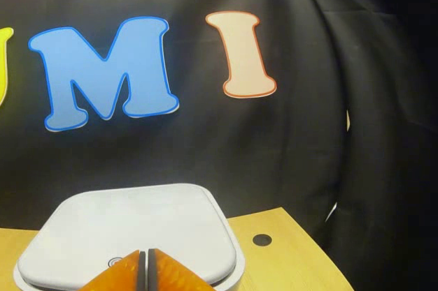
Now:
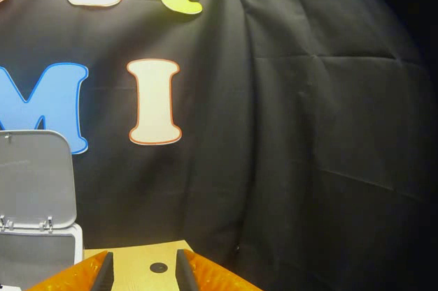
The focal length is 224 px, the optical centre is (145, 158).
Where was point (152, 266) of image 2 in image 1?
[255, 239]
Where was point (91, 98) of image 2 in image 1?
[174, 53]
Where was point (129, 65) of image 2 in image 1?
[208, 18]
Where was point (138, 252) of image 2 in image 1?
[237, 223]
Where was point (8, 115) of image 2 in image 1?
[86, 77]
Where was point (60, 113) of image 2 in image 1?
[145, 69]
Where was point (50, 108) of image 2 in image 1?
[133, 64]
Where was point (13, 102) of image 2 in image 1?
[90, 61]
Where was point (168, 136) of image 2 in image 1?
[264, 88]
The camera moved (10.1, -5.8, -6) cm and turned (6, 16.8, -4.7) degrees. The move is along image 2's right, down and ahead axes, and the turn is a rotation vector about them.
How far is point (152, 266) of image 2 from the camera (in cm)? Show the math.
Same point in image 1: (255, 239)
Lens distortion: too large to triangulate
Depth by eye: about 62.2 cm
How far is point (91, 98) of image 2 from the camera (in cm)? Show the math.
Same point in image 1: (174, 53)
Lens distortion: too large to triangulate
Depth by eye: about 59.6 cm
